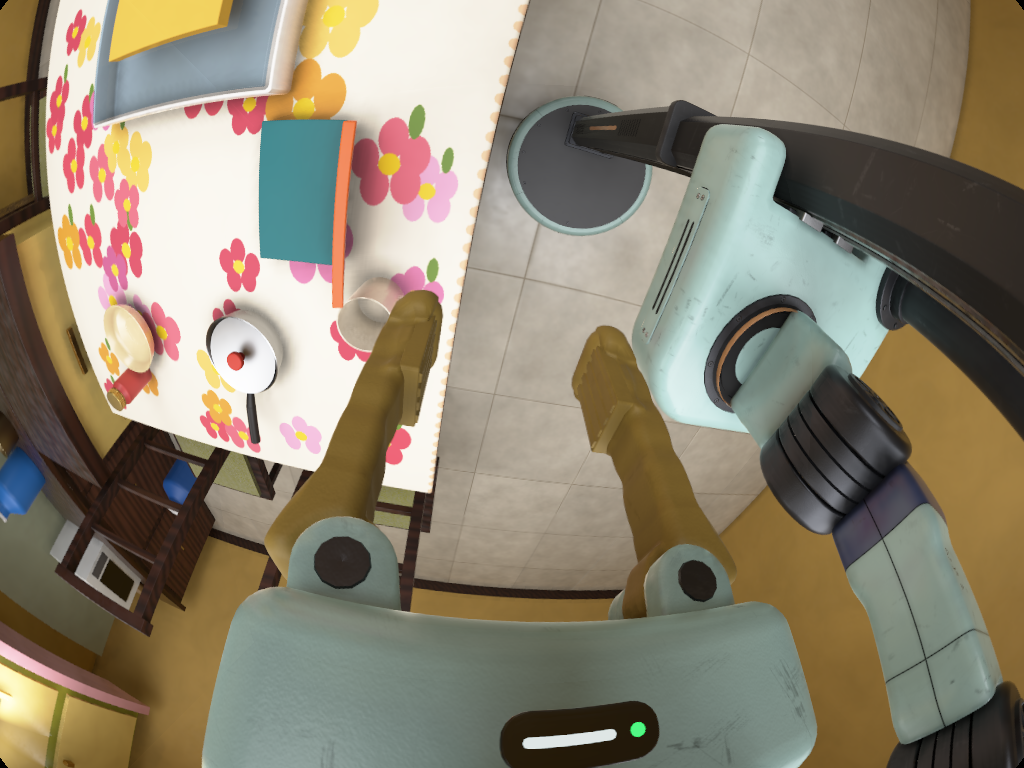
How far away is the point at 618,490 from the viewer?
213.9 centimetres

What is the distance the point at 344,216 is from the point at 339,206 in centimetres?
1.3

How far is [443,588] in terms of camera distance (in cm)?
284.4

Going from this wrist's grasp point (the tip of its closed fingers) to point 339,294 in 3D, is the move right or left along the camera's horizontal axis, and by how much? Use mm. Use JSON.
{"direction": "left", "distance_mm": 204}

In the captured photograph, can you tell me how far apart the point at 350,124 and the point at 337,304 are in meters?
0.211

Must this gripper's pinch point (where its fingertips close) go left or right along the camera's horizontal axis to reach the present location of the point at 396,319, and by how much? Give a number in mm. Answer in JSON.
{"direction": "left", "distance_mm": 35}

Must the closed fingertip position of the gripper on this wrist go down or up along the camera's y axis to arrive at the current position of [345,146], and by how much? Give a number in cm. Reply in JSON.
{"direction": "up", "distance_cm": 22.7}

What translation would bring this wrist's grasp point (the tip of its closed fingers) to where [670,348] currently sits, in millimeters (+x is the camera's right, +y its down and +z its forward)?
(118, -13, 131)

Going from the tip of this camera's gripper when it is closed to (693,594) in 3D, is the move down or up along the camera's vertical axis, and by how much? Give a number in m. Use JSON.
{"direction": "down", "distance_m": 0.053}

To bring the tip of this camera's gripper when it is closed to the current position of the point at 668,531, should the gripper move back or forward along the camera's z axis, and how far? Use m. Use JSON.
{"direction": "back", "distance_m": 0.060}

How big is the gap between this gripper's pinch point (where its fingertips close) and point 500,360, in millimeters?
1435

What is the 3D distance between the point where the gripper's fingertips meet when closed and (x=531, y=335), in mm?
1377

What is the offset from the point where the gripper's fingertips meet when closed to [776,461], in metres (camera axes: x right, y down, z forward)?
(0.163, 0.061, 0.058)

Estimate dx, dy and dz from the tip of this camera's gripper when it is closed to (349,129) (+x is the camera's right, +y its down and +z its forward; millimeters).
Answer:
(-163, -242, 165)

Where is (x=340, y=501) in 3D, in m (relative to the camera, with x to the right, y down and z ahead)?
(-0.031, 0.021, 0.062)

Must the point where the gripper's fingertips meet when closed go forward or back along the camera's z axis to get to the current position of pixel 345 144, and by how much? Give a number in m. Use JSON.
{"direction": "forward", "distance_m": 0.174}

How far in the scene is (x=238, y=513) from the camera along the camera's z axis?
2352 mm

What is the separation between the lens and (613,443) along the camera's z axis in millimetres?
111

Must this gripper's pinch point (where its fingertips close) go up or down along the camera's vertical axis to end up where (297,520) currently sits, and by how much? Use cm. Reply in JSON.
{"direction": "down", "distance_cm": 3.7}
